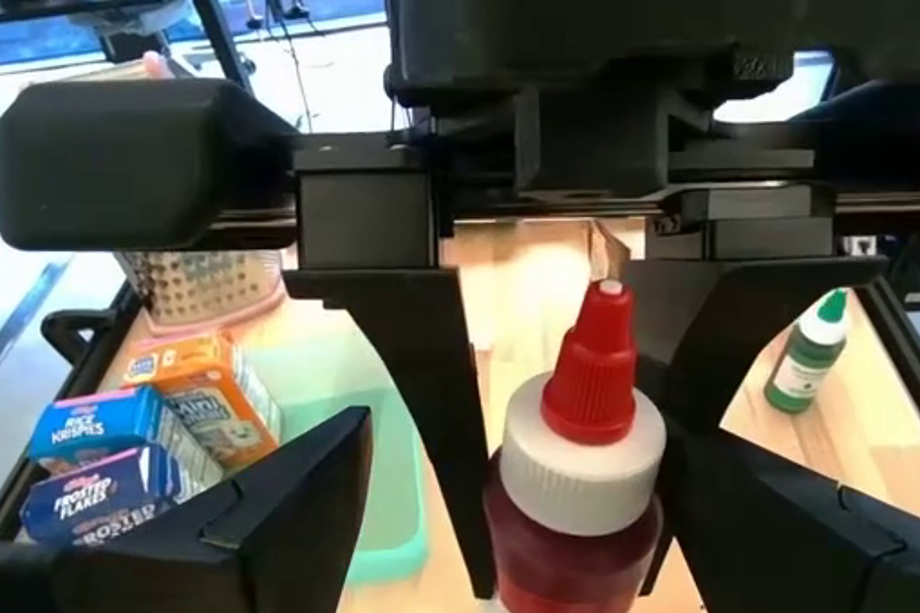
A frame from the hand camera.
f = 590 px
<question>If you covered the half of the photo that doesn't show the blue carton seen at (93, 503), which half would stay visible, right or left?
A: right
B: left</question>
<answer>B</answer>
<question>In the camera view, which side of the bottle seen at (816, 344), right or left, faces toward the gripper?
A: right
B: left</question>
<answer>B</answer>
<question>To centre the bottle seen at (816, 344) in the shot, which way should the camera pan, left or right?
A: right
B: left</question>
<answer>A</answer>
